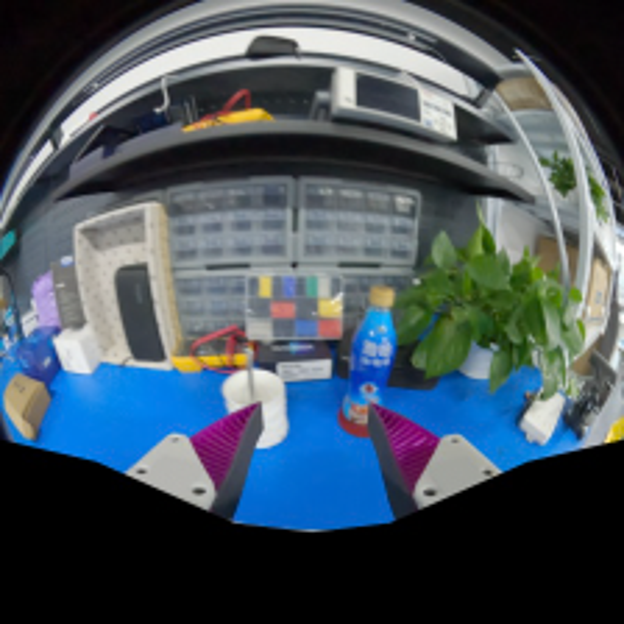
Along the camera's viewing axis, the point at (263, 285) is 18.7 in out.
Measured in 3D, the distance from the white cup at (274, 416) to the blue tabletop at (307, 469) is 3.5 in.
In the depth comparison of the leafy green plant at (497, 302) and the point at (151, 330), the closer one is the leafy green plant at (497, 302).
